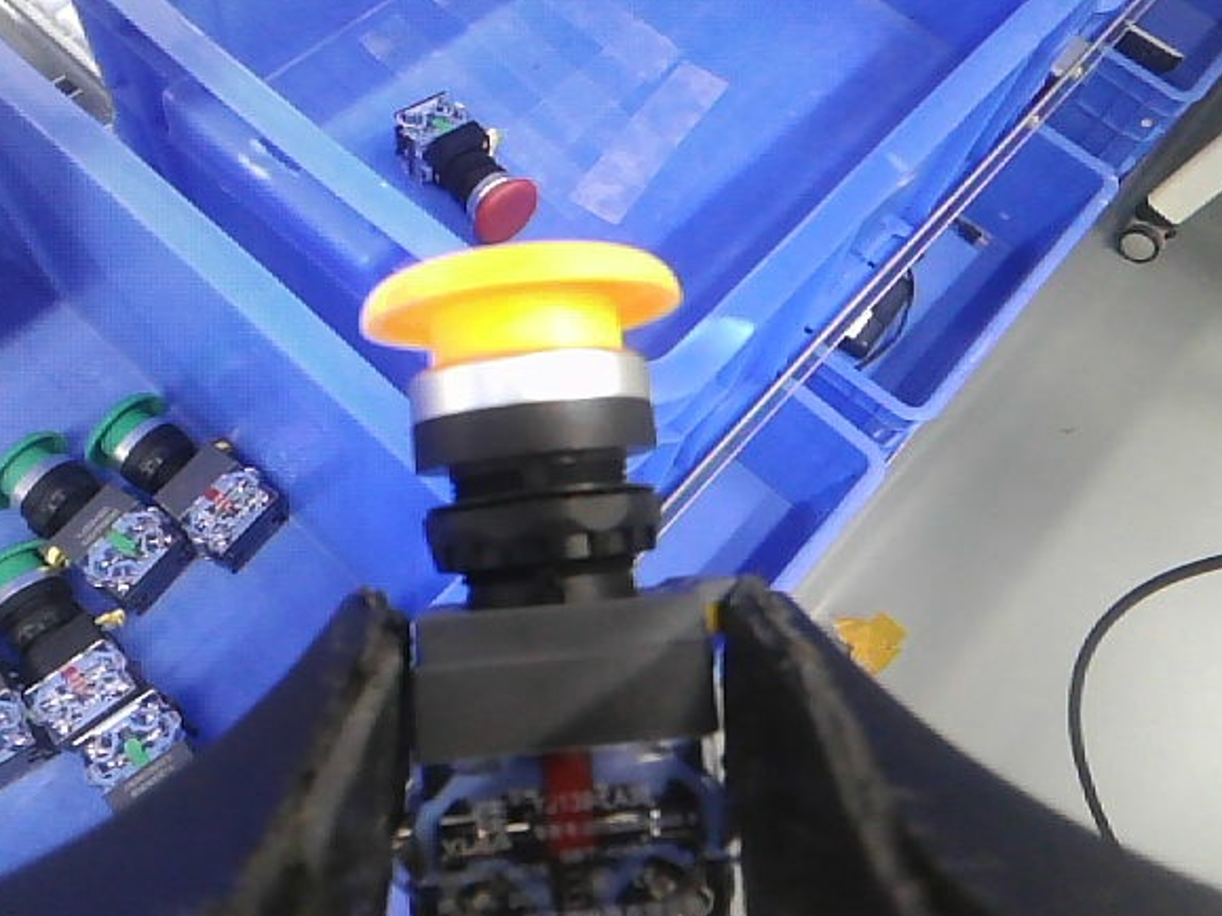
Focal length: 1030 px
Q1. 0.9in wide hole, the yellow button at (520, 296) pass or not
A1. Yes.

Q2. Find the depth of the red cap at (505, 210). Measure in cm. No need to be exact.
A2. Looks like 52cm.

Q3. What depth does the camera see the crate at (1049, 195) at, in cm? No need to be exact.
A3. 121cm.

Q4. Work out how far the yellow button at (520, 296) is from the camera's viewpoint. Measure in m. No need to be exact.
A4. Roughly 0.11m from the viewpoint.

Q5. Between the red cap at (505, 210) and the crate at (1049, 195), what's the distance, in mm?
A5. Best guess: 921mm.

